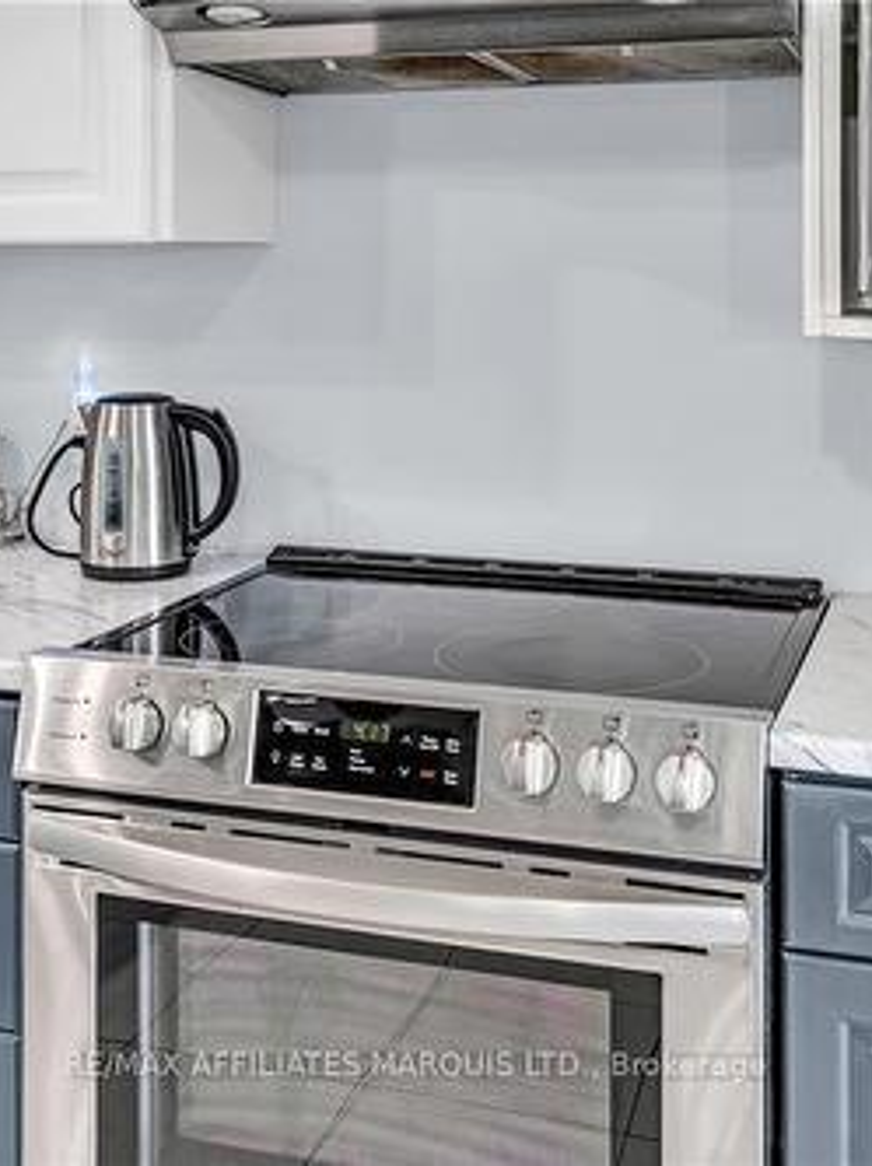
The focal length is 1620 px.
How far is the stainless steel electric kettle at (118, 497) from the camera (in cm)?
210.4
